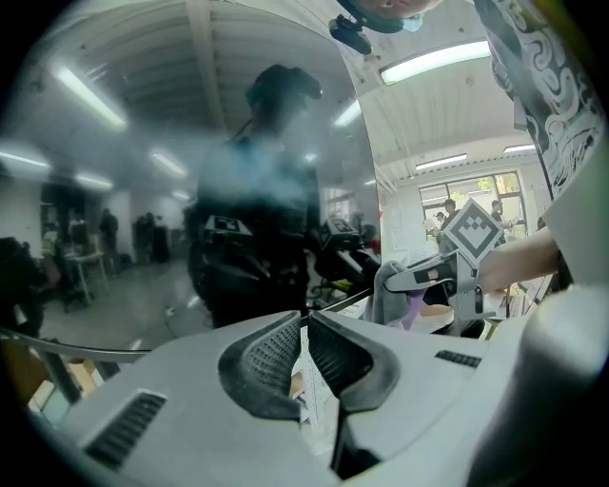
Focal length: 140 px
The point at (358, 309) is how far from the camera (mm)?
937 millimeters.
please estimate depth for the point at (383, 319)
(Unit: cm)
20.5 centimeters.
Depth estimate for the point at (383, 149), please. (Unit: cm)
262.4 centimeters.
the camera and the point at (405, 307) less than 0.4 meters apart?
Yes.
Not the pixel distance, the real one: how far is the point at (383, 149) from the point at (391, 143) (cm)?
25.4 centimeters.
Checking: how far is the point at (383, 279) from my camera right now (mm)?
212 millimeters.
